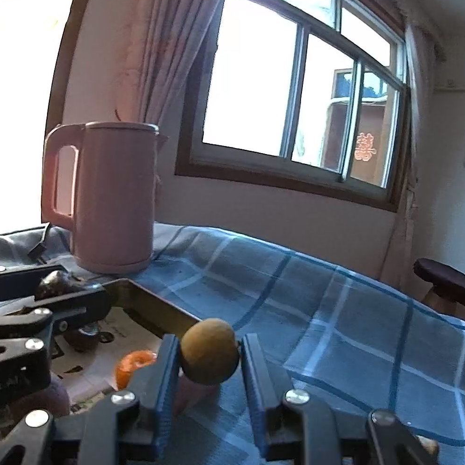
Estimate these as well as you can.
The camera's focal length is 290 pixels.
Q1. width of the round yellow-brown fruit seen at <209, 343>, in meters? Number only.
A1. 0.022

